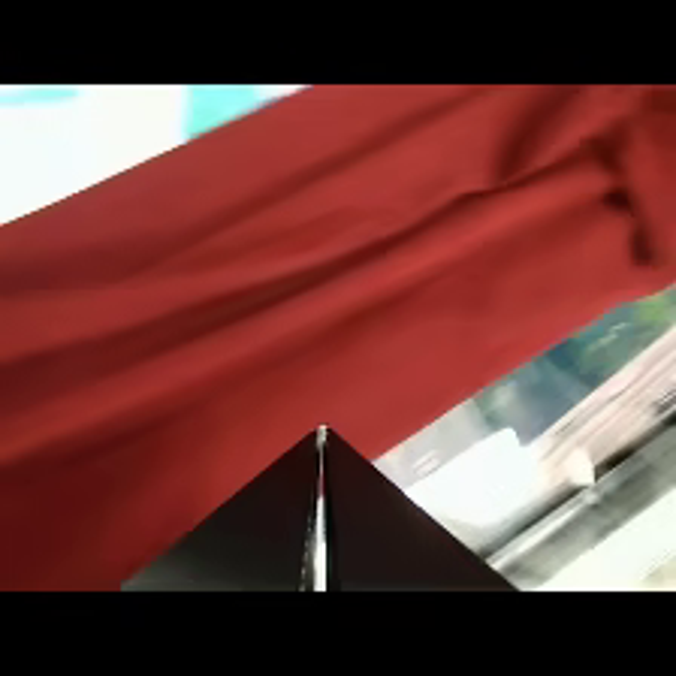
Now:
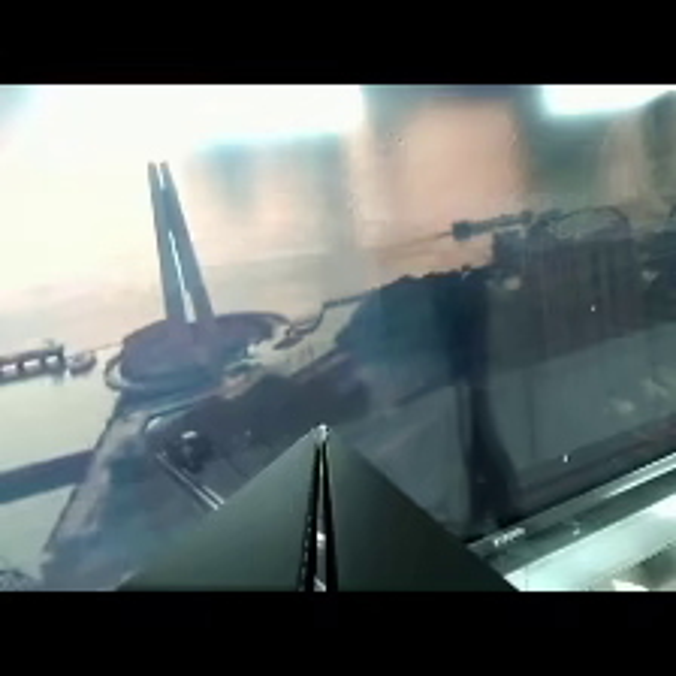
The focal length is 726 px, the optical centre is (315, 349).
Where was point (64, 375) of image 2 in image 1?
out of view
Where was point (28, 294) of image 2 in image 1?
out of view
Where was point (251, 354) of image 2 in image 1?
out of view
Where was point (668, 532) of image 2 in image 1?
out of view
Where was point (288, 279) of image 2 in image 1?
out of view
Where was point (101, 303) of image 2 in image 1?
out of view
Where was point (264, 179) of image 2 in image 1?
out of view
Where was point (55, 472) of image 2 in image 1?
out of view
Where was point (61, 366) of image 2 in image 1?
out of view
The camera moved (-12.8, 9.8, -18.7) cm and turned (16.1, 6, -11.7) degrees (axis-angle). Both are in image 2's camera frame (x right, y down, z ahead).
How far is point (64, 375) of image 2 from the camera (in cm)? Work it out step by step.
Same point in image 1: out of view, so can't triangulate
Depth ~ 36.1 cm
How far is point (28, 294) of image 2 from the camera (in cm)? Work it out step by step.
Same point in image 1: out of view, so can't triangulate
Depth ~ 34.8 cm
